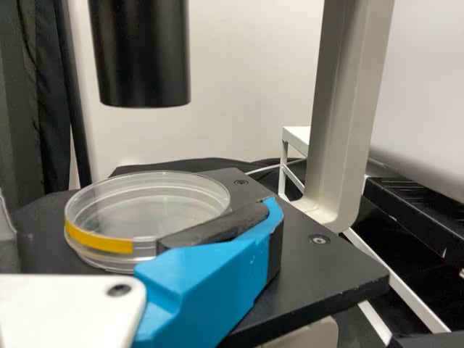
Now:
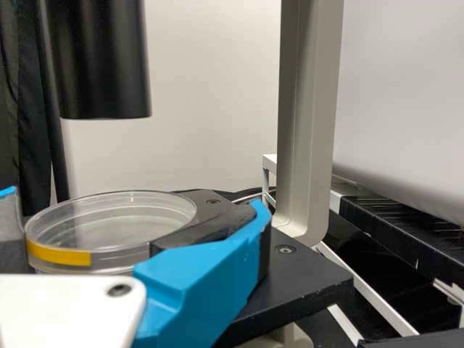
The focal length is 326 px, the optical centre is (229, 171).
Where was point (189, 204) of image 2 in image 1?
[221, 189]
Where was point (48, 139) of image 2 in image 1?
[66, 102]
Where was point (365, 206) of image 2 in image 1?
[393, 189]
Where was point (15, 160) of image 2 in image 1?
[35, 123]
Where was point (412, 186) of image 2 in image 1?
[448, 175]
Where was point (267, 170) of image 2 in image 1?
[286, 142]
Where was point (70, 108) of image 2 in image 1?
[111, 93]
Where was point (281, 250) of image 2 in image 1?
[315, 240]
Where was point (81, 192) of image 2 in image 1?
[100, 156]
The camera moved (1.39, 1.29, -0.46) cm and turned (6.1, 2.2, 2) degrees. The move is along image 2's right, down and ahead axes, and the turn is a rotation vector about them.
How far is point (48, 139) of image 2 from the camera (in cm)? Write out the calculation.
Same point in image 1: (66, 102)
Lens distortion: small
With the camera's turn undone = (66, 102) rotated by (-6.1, -2.2, -2) degrees = (51, 143)
Disparity in y = 143 − 139 = 4 px, too small to triangulate
Estimated depth ≈ 98.8 cm
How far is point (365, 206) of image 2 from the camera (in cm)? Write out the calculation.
Same point in image 1: (393, 189)
Lens distortion: small
With the camera's turn undone = (393, 189) rotated by (-6.1, -2.2, -2) degrees = (380, 218)
Disparity in x = 380 − 365 = 15 px
Pixels from centre = 380 − 229 = 151 px
Depth = (focal length × move right − pixels from centre × move ahead) / disparity = (326 × 1.39 − 151 × (-0.46)) / 15 = (453.14 − (-69.46)) / 15 = 522.6 / 15 = 34.8 cm
